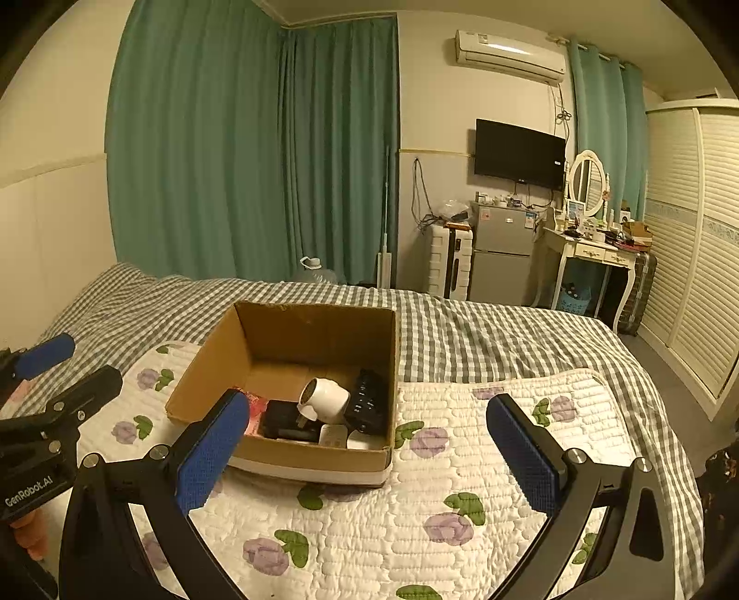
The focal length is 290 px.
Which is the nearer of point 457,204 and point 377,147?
point 457,204

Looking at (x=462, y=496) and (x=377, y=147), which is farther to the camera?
(x=377, y=147)

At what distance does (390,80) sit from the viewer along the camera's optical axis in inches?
64.29

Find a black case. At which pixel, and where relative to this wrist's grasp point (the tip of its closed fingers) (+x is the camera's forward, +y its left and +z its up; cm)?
(289, 423), offset (15.3, 8.8, -8.5)

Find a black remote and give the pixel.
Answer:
[367,399]

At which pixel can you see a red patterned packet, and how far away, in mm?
(257, 409), 319 mm

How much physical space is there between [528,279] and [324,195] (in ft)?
5.607

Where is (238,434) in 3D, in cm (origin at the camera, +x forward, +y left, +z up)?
(8.9, 4.8, -4.6)

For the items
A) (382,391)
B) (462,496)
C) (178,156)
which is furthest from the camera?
(178,156)

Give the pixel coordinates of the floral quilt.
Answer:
(462, 485)

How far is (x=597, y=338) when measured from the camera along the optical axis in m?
0.424

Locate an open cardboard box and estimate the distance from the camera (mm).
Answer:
(319, 323), 363 mm

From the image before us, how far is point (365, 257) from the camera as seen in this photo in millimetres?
2318

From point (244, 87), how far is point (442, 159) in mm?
1486

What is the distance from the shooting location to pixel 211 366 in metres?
0.297

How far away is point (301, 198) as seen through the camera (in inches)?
84.73

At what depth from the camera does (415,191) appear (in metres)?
1.977

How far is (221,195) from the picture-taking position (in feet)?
4.453

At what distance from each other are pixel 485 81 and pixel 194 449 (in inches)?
95.55

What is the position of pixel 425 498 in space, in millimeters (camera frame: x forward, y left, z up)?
(238, -56, -190)

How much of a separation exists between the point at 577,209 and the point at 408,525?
2276mm

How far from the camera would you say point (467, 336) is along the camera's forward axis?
1.512ft
